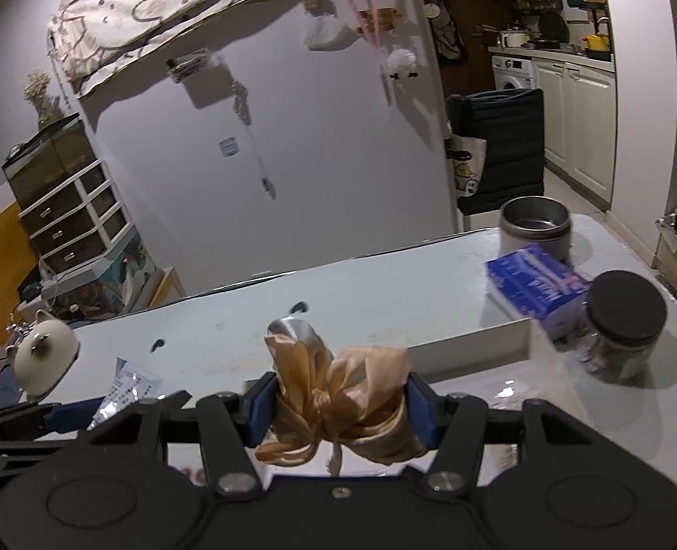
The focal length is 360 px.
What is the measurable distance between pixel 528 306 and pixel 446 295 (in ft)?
0.43

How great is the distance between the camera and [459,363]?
0.36 m

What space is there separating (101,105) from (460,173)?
4.220ft

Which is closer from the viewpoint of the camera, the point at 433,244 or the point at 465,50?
the point at 433,244

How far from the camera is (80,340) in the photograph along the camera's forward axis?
2.071ft

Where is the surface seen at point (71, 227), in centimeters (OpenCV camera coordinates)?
(-89.3, -16.9, 94.1)

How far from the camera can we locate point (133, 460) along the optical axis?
0.177 ft

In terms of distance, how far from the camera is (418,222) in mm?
1234

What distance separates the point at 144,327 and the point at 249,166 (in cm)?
68.4

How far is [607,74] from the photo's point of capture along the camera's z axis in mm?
1188

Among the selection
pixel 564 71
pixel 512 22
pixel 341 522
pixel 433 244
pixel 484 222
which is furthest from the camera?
pixel 512 22

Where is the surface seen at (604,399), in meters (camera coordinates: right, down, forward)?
(0.274, 0.124, 0.275)

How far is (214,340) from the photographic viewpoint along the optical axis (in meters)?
0.52

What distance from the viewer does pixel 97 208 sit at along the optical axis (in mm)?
986

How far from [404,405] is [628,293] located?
0.32m

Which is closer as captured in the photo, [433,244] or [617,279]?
[617,279]

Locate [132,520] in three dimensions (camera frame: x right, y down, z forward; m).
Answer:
(-0.033, 0.038, 0.039)

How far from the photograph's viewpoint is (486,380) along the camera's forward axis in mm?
342

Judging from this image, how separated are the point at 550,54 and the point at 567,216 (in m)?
2.02

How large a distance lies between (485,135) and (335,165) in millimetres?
530

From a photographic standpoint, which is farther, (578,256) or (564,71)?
(564,71)

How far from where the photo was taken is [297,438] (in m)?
0.12

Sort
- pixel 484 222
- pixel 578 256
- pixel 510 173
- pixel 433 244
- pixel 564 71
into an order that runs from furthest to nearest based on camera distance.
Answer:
pixel 564 71
pixel 484 222
pixel 510 173
pixel 433 244
pixel 578 256
